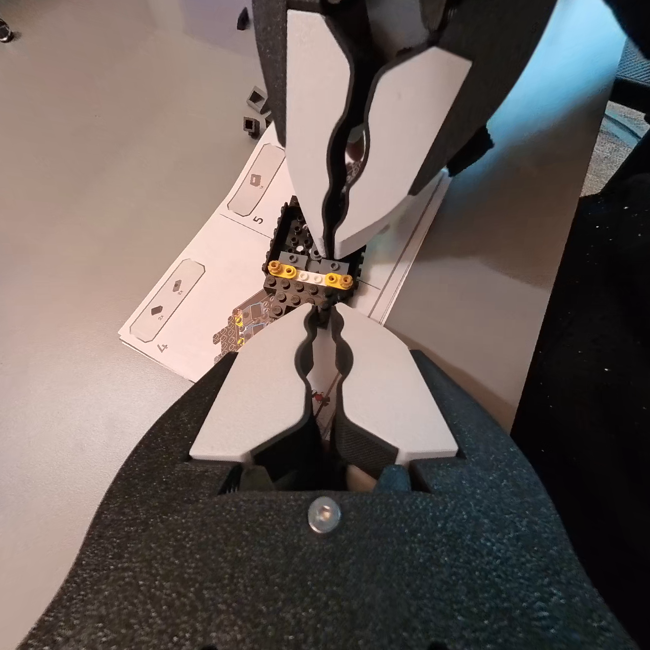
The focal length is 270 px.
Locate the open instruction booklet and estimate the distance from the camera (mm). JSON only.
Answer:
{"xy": [218, 281], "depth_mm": 162}

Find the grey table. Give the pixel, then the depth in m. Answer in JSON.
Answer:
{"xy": [88, 211], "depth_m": 0.180}

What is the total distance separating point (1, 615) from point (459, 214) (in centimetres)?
29.9

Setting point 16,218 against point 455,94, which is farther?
point 16,218

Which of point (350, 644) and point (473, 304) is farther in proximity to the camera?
point (473, 304)

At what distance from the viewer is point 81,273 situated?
0.544 ft

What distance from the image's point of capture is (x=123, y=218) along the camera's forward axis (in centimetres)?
17.7

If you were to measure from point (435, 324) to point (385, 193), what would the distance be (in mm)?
75

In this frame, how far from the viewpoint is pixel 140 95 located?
0.212 m

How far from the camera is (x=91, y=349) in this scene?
0.151 m

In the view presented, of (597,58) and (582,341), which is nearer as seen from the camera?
(582,341)

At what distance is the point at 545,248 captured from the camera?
0.534 ft

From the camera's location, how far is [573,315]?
154 millimetres

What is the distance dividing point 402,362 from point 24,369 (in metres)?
0.198

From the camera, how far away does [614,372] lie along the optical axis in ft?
0.455

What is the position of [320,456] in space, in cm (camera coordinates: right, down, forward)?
(-0.2, 6.4, 13.1)

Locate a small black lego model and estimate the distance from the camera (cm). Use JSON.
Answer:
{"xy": [306, 290], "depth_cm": 15.0}

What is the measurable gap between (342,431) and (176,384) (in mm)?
109

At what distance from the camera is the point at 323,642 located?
0.037m

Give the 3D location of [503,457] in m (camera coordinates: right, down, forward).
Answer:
(0.041, 0.030, 0.062)
